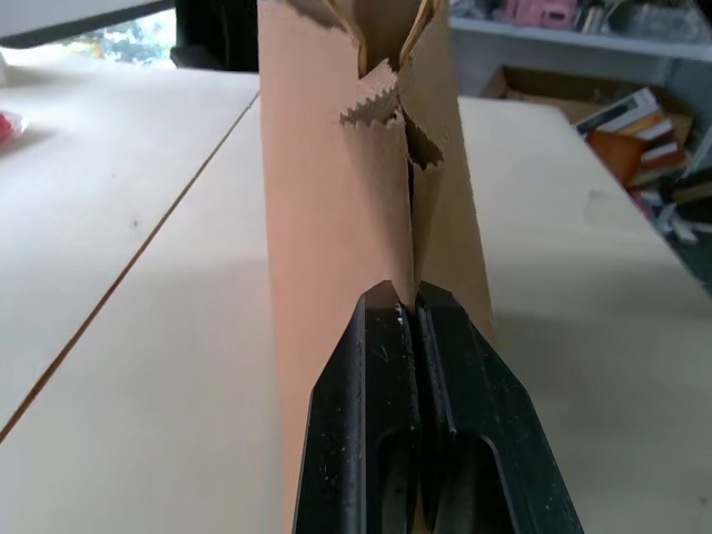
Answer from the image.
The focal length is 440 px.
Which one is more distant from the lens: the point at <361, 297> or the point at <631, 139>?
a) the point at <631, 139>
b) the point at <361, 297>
a
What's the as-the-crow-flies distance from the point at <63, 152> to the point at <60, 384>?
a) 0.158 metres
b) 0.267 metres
b
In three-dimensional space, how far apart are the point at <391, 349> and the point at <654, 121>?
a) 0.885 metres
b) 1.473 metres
b
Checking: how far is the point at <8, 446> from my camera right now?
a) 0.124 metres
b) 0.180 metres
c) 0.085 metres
b
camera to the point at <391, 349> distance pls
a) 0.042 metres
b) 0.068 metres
b
